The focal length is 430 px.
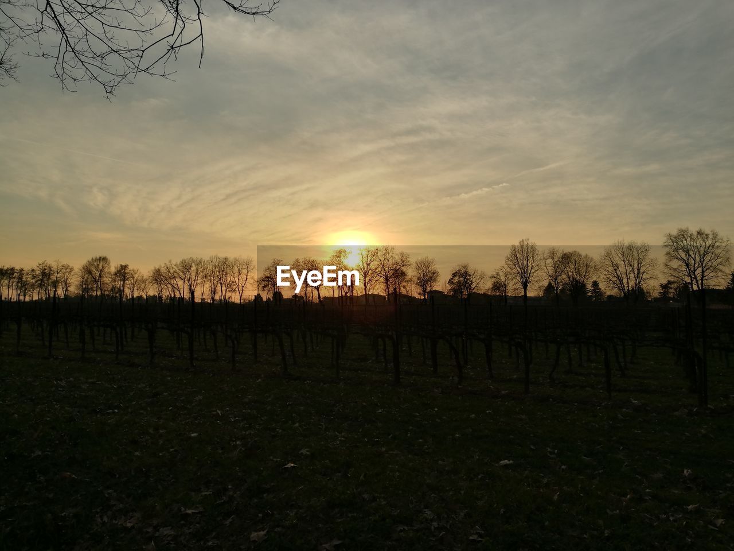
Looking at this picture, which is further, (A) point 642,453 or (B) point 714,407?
(B) point 714,407

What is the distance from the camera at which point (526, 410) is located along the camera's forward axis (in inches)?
478

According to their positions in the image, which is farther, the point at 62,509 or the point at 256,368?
the point at 256,368

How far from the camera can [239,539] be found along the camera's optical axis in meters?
5.75

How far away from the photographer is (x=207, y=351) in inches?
1073

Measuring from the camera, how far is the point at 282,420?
427 inches

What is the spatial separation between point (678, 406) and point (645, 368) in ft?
31.7

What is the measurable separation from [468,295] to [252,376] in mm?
16095

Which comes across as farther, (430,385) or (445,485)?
(430,385)

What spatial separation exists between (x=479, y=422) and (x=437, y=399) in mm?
2616

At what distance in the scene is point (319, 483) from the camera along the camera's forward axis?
23.6 feet

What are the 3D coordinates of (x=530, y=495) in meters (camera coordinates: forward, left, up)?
(6.73, -2.54, -3.43)

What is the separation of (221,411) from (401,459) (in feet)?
18.5

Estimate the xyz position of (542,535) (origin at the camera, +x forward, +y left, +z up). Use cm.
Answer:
(575, -234, -346)

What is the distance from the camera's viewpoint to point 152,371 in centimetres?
1822

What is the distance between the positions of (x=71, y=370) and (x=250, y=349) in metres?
11.5

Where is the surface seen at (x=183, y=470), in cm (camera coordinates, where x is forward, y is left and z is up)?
(773, 329, -348)

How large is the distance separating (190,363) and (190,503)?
14487 mm

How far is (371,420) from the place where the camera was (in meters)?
11.0

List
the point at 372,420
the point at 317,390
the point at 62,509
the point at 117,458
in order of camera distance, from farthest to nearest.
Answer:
the point at 317,390
the point at 372,420
the point at 117,458
the point at 62,509

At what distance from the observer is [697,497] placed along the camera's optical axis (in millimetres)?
6785

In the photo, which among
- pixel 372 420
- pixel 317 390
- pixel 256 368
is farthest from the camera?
pixel 256 368

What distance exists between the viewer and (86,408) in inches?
441
